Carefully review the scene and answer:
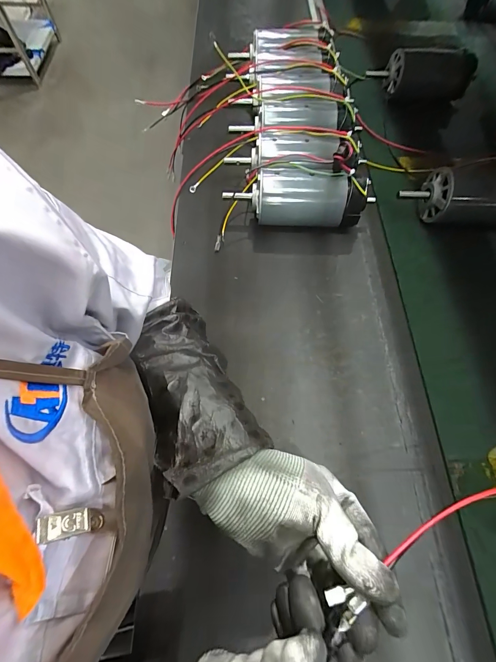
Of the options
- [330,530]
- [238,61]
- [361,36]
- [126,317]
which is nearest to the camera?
[330,530]

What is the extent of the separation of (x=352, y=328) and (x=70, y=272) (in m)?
0.363

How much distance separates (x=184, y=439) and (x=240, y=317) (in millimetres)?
228

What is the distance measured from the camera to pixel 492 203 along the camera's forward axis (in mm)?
483

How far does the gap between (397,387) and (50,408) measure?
1.233 ft

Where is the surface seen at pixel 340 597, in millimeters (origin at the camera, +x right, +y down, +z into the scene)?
(59, 169, 190)

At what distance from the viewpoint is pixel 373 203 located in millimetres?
470

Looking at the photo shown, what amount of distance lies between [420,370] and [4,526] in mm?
425

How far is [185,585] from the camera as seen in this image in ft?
0.996

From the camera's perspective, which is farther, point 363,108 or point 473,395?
point 363,108

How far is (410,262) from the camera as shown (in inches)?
18.34

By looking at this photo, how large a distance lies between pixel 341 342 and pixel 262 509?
26.6 cm

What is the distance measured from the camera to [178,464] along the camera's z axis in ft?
0.699

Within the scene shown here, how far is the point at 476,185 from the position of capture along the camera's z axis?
1.584ft

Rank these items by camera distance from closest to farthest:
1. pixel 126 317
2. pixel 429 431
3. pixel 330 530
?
1. pixel 330 530
2. pixel 126 317
3. pixel 429 431

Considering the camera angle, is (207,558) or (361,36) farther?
(361,36)

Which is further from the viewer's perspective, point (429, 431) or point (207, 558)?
point (429, 431)

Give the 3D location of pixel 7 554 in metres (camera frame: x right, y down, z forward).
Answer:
(-0.099, 0.092, 0.123)

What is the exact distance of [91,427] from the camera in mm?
178

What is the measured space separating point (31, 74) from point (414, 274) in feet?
8.423

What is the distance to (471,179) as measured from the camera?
48.3 cm

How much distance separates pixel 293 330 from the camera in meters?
0.419

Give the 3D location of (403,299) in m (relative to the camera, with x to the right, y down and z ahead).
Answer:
(0.231, -0.047, 0.443)
